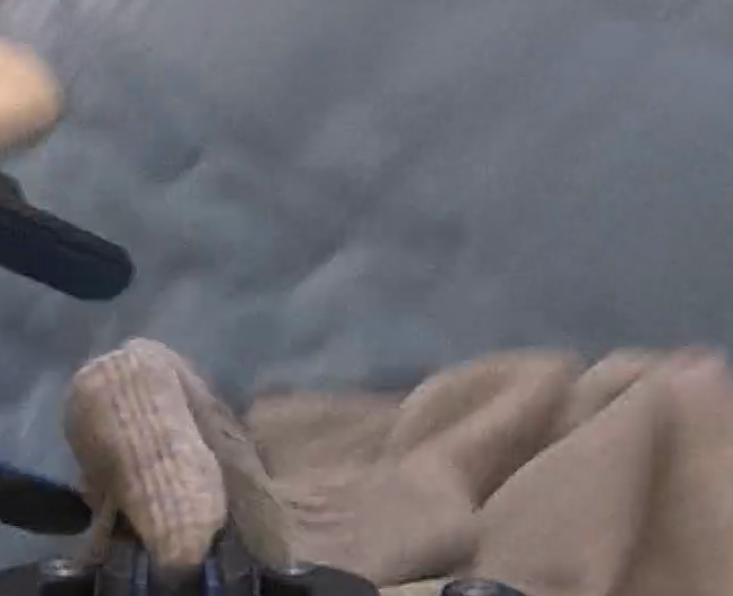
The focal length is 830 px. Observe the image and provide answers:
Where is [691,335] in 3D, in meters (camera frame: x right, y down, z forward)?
(0.176, 0.018, 0.432)

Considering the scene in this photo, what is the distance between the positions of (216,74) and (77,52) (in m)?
0.12

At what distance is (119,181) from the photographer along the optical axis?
519mm

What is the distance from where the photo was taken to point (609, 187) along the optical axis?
19.91 inches

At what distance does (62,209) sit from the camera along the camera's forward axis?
49.7 centimetres

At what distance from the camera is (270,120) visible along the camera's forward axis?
55.7cm

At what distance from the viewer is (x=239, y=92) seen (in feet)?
1.87

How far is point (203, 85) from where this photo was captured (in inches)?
22.52

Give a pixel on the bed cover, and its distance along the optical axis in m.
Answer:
(597, 97), 0.559 m

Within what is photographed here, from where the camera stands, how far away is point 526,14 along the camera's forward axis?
0.63 m

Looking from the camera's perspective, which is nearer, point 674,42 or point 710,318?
point 710,318

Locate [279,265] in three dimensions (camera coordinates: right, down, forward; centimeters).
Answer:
(-5.0, -1.9, 49.4)

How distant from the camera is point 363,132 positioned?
1.808 ft

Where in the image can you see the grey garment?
(541, 482)

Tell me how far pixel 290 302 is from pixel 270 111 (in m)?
0.15

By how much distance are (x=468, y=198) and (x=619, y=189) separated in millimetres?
94

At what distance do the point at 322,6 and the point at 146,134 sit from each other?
18.2cm
